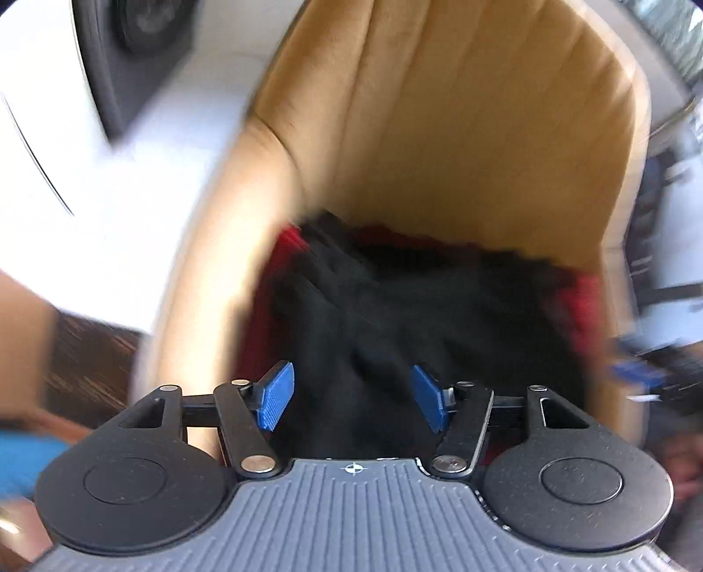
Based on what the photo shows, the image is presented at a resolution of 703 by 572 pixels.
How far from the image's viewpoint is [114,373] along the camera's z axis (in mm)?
606

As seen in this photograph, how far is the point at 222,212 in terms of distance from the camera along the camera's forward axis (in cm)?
20.5

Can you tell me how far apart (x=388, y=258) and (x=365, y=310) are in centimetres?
8.7

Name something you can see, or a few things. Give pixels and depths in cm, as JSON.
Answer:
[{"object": "tan chair", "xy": [462, 123], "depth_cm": 28.0}, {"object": "black garment", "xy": [396, 317], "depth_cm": 31.0}, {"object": "red knit", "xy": [585, 304], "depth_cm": 33.3}, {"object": "dark washer", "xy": [132, 53], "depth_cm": 62.5}]

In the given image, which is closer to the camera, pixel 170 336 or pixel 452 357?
pixel 170 336

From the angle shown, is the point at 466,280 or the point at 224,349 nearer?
the point at 224,349

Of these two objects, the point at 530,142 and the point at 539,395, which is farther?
the point at 530,142

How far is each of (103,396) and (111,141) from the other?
2.557 ft

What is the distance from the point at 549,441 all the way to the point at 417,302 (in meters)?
0.274

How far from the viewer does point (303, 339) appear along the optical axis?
0.788 feet

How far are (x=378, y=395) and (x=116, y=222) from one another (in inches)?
33.72

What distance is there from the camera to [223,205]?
206 millimetres

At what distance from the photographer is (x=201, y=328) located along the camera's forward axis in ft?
0.609

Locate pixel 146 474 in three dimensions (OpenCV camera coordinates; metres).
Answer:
(-0.042, 0.038, 0.048)

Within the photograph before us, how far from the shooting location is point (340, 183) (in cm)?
33.6

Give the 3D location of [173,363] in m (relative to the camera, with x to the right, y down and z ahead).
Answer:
(-0.103, 0.044, 0.164)

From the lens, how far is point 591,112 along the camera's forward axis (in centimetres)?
24.4

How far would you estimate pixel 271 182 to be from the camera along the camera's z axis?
25.2 centimetres
